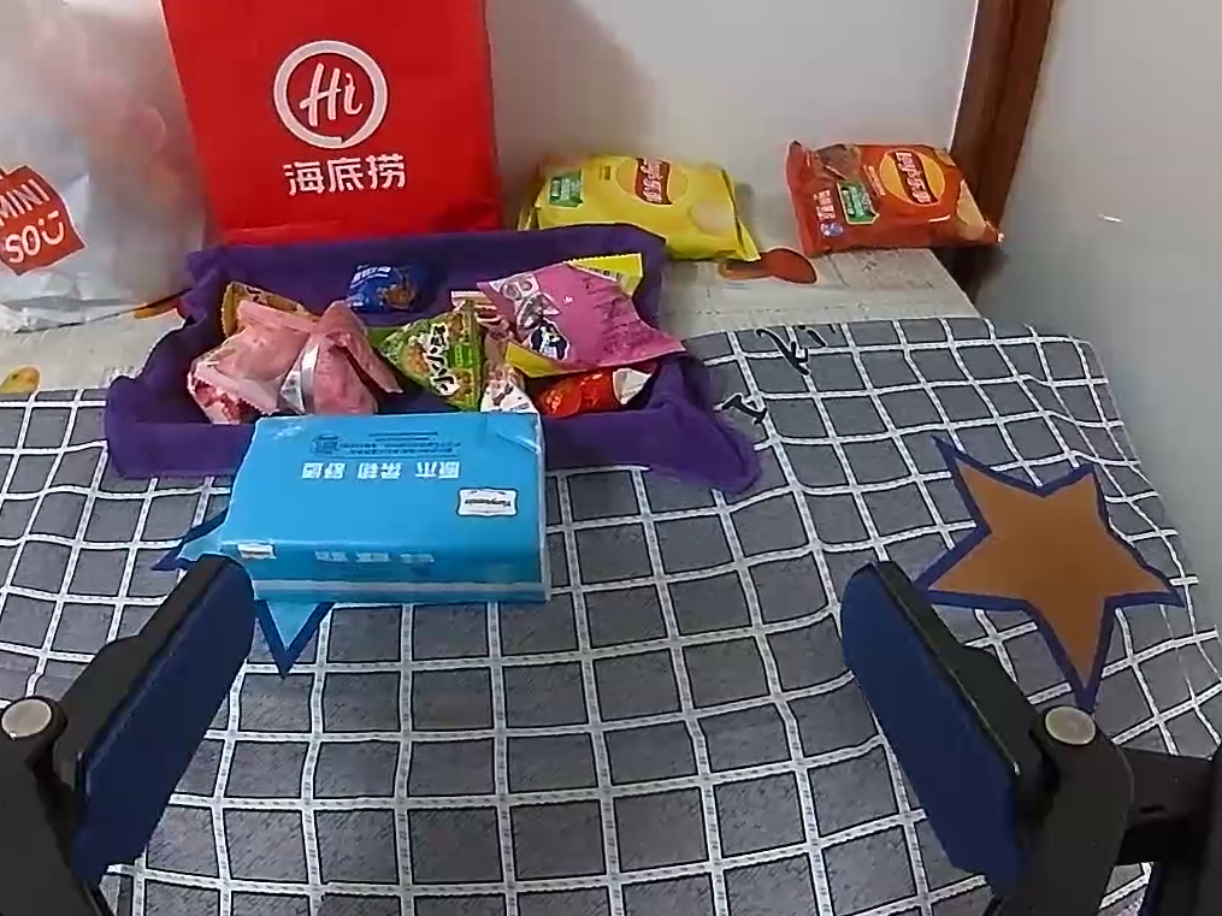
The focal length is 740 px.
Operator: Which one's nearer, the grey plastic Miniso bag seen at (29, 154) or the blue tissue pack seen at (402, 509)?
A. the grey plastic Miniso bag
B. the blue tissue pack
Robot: B.
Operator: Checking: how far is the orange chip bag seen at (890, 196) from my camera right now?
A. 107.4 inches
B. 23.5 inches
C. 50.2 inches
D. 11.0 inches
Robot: B.
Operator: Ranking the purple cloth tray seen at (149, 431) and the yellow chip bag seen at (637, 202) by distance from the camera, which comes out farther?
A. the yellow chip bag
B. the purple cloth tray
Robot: A.
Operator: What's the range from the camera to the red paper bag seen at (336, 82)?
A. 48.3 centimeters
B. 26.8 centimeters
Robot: A.
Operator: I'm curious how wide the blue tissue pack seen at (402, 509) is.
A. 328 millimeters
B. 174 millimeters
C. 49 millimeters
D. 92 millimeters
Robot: D.
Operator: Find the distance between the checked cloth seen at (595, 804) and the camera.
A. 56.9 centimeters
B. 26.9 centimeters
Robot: B.
